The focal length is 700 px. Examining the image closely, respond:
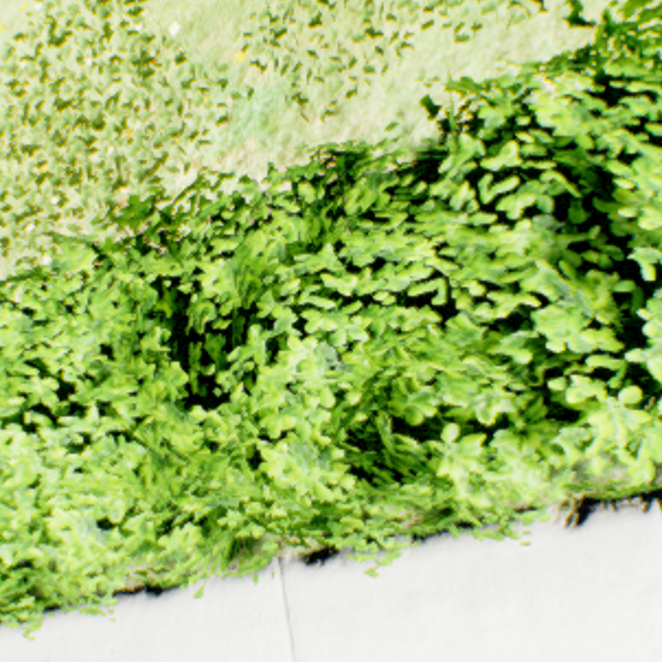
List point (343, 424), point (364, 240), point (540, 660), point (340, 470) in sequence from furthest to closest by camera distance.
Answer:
1. point (540, 660)
2. point (340, 470)
3. point (364, 240)
4. point (343, 424)

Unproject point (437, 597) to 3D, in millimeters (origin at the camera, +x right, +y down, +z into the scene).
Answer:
(473, 1231, 3273)

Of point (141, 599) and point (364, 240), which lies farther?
point (141, 599)

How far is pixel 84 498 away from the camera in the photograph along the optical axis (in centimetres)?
225

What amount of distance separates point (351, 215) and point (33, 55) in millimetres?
5239

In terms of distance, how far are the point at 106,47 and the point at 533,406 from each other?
5391 mm

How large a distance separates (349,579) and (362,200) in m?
2.05

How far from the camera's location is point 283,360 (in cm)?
194

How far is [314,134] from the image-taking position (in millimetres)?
4687

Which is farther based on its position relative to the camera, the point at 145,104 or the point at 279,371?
the point at 145,104

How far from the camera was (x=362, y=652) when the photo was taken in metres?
3.30

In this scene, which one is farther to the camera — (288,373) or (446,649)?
(446,649)

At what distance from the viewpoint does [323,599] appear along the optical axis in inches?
136

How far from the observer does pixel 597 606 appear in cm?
305

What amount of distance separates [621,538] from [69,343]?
2.44 metres

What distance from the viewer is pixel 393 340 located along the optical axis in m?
1.97

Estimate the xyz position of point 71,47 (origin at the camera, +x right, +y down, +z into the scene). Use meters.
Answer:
(-2.33, -2.52, 6.09)

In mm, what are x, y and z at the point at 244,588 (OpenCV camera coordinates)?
(-467, 1344, 3610)

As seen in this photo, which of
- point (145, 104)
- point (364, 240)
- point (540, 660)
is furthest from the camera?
point (145, 104)

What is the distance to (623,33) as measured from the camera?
219 centimetres

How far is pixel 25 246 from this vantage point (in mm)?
5329

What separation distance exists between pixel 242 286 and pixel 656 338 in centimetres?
123

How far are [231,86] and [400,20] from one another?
1288 mm
